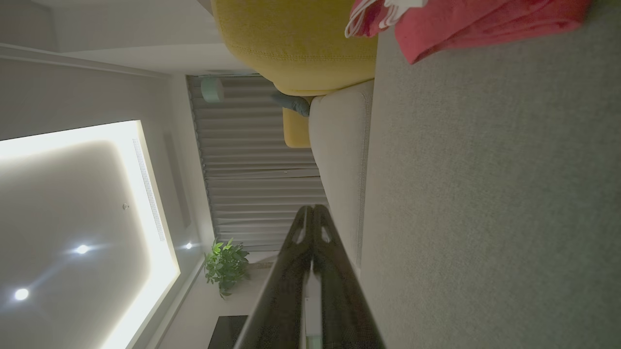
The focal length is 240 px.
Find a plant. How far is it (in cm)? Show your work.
Position in the image: (225, 264)
Endpoints: (207, 282), (242, 247)
Apparent span = √((242 - 207)² + (282 - 247)²) = 49 px
Real span ≈ 73.4 cm
Depth = focal length · real span / apparent span = 240 · 73.4 / 49 = 359.5 cm
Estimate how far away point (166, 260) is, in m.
3.477
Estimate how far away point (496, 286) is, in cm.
14.4
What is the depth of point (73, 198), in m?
2.045
